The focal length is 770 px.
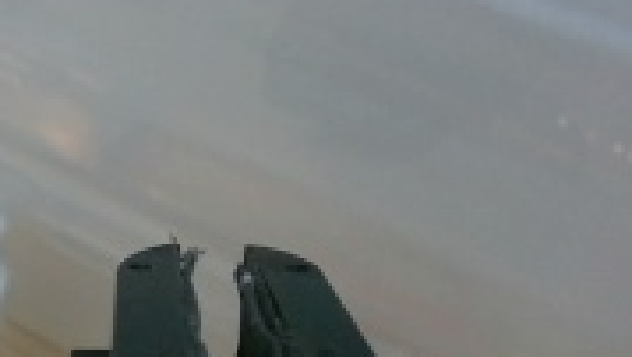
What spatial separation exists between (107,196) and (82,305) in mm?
43

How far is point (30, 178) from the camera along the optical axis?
25.8 cm

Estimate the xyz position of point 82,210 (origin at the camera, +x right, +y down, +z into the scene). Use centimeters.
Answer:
(-8.0, 1.0, 25.6)

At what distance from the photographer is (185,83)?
0.944 ft

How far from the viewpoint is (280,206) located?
272mm

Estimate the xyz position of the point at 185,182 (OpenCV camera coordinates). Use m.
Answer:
(-0.046, 0.001, 0.270)

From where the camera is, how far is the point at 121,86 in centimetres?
28.6

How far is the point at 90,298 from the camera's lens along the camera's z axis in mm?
238

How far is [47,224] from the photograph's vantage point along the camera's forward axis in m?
0.250

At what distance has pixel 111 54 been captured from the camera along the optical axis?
29.1 centimetres

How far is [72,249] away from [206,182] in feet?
0.175

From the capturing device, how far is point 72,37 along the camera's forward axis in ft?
0.961

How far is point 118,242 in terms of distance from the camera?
0.827ft

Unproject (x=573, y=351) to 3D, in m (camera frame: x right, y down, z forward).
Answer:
(0.079, 0.056, 0.261)
